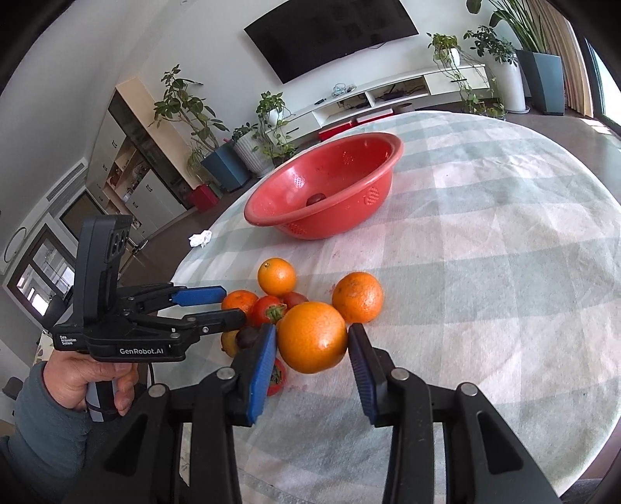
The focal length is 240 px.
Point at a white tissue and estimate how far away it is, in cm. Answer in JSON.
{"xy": [203, 239], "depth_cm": 43.1}
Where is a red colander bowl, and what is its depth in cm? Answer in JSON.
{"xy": [352, 168], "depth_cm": 31.3}
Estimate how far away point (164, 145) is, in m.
2.365
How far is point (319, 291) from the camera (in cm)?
21.1
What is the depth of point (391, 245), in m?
0.204
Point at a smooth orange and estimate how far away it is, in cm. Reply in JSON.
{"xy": [311, 331], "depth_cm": 11.3}
